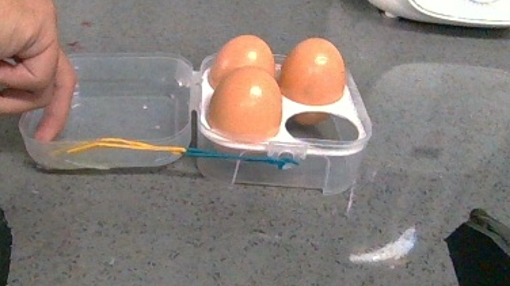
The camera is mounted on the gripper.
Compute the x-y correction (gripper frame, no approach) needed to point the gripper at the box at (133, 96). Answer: left by 44 mm, then down by 119 mm
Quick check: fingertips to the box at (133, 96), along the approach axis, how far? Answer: 278 mm
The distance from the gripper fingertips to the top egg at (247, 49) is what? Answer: 249 mm
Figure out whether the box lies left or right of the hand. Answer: left
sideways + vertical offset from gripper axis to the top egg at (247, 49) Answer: right by 32 mm, then down by 65 mm
